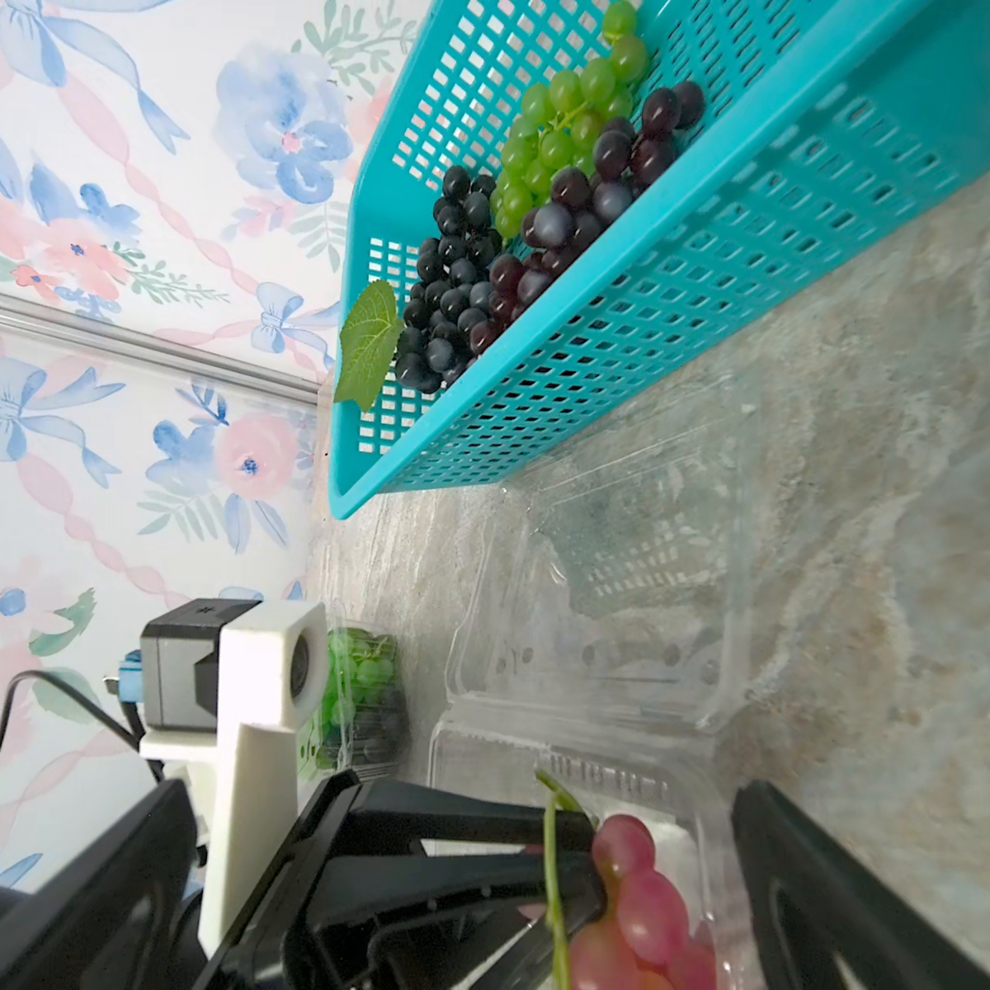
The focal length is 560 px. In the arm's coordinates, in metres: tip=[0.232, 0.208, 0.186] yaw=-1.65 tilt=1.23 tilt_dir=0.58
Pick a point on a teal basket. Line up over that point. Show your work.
Teal basket: pixel (867, 97)
Spot straight below the gripper: (967, 779)
Error right in the picture ~ 0.056 m (as if seen from straight overhead; perspective puts the point's pixel left of the landing spot)
Error up in the picture ~ 0.155 m
Picture right, in the arm's axes = (cos(yaw), sin(yaw)) = (cos(-1.65), sin(-1.65)) = (-0.079, -0.997)
Picture up, in the arm's axes = (-sin(yaw), cos(yaw)) = (0.997, -0.079)
Move = error right * picture right + error up * picture up = 0.056 * (-0.079, -0.997) + 0.155 * (0.997, -0.079) = (0.150, -0.068) m
Target = tip + move = (0.232, 0.208) + (0.150, -0.068) = (0.382, 0.140) m
Distance to move = sqrt(0.150**2 + (-0.068)**2) = 0.165 m
Lined up before the move (within 0.02 m)? 0.165 >= 0.02, so no
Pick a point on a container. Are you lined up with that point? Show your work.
Container: pixel (597, 668)
Spot straight below the gripper: (967, 779)
Error right in the picture ~ -0.169 m
Error up in the picture ~ 0.044 m
Picture right, in the arm's axes = (cos(yaw), sin(yaw)) = (cos(-1.65), sin(-1.65)) = (-0.079, -0.997)
Picture up, in the arm's axes = (-sin(yaw), cos(yaw)) = (0.997, -0.079)
Move = error right * picture right + error up * picture up = -0.169 * (-0.079, -0.997) + 0.044 * (0.997, -0.079) = (0.057, 0.165) m
Target = tip + move = (0.232, 0.208) + (0.057, 0.165) = (0.289, 0.373) m
Distance to move = sqrt(0.057**2 + 0.165**2) = 0.175 m
Lined up (within 0.02 m)? 0.175 >= 0.02, so no
